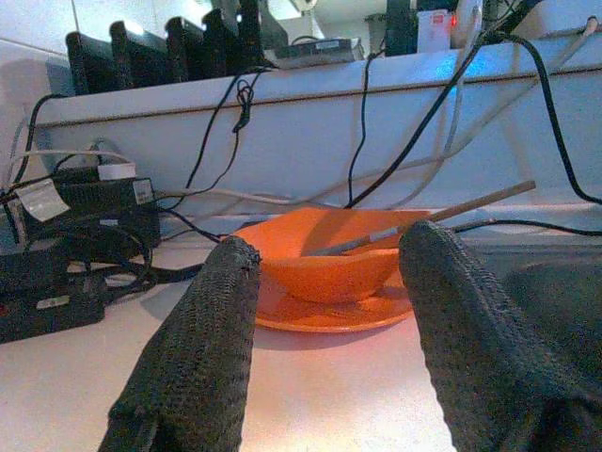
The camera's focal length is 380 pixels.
real distance the point at column 261, row 27 to the point at column 59, row 318 (centimetres): 44.6
viewer distance to the point at column 261, row 27 (centimetres): 53.5
the point at column 476, row 104 to the point at column 312, row 48 straight line (centimetres): 20.7
true distance the point at column 373, row 438 to the point at column 358, row 407 (centimetres): 2.2
